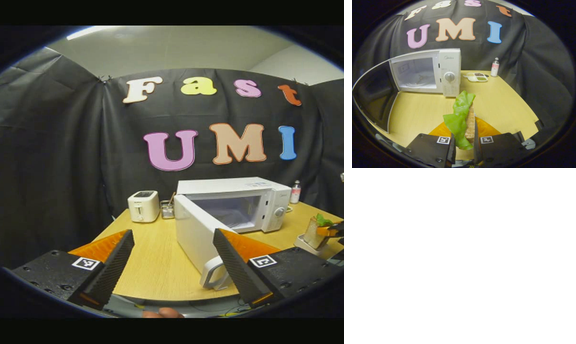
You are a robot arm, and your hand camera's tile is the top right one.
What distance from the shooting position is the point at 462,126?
0.088 m

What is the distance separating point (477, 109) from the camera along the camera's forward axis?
0.318m

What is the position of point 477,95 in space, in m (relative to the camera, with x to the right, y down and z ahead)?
(0.076, 0.074, 0.411)

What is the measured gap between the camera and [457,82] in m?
0.330

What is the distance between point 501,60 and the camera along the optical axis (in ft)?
2.266

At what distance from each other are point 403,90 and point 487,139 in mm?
526

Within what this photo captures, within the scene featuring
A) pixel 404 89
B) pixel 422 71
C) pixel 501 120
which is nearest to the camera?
pixel 501 120

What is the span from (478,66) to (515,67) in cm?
50.5

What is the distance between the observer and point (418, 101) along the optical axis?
331 mm

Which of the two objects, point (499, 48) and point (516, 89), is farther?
point (516, 89)

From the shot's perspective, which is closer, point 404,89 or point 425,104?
point 425,104

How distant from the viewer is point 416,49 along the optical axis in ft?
1.809

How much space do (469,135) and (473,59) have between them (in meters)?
0.697

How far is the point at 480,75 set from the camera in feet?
2.037

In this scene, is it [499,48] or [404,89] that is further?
[499,48]

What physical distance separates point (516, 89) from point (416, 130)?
1.137 metres

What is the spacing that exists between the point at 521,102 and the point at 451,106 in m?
0.425

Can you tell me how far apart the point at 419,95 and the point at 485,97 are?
0.384 metres

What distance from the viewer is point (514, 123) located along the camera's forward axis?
0.228 m

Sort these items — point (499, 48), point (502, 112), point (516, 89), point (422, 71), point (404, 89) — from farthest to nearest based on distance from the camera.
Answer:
point (516, 89) → point (499, 48) → point (422, 71) → point (404, 89) → point (502, 112)

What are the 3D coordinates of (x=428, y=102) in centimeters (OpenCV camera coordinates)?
(-18.3, 10.8, 33.5)

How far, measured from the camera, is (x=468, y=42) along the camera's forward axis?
563mm

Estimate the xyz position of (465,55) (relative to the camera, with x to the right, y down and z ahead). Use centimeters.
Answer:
(1.4, -30.5, 64.5)
